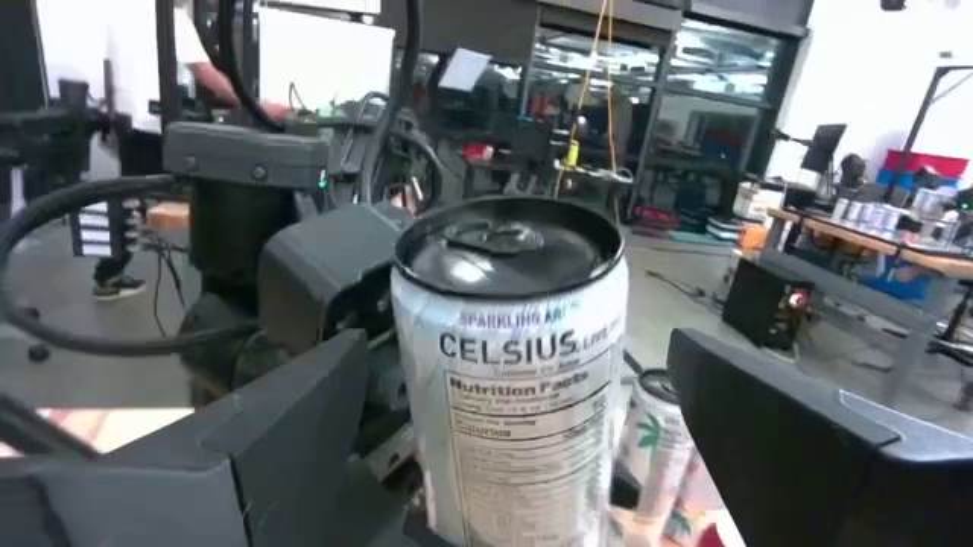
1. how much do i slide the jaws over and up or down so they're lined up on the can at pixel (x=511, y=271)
left by 0.1 inches; up by 0.5 inches
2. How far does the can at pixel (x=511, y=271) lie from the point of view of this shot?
4.7 inches
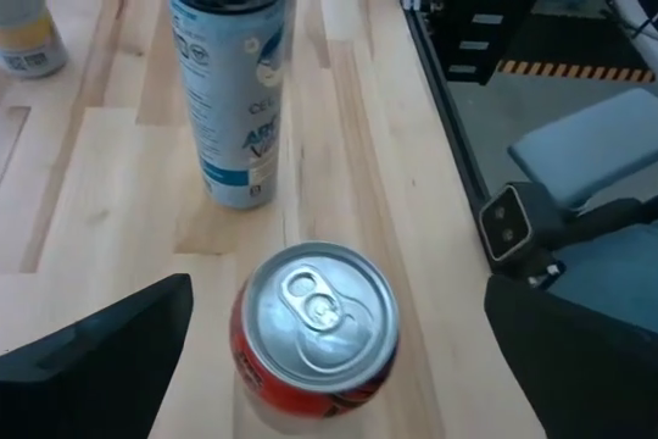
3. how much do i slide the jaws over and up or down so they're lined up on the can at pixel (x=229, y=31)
left by 1.7 inches; up by 3.0 inches
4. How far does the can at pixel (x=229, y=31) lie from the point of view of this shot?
7.0 inches
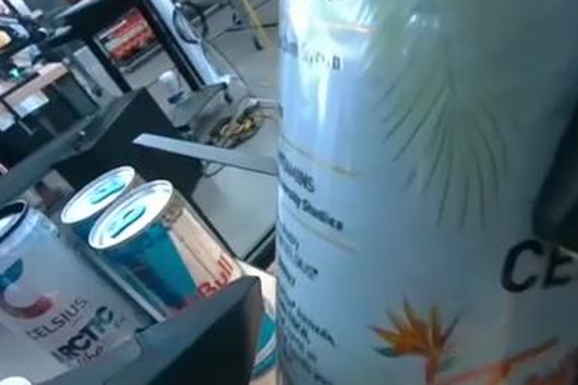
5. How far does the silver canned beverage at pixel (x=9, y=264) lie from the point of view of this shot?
9.8 inches
